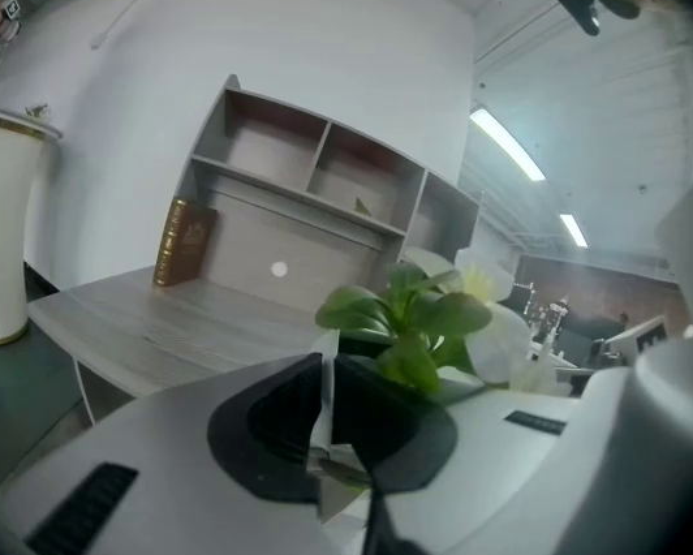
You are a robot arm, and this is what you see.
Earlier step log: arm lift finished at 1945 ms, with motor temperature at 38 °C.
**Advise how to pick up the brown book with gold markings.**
Grip it firmly across its spine and covers, and lift it straight up without scraping the shelf beside it.

**How much distance separates the camera from the desk located at (x=164, y=319)? Give it in meters.**
Roughly 0.279 m.

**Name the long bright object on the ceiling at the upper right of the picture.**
A ceiling light

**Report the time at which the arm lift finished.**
1945 ms

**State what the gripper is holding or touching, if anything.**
A plant with green leaves and white flowers

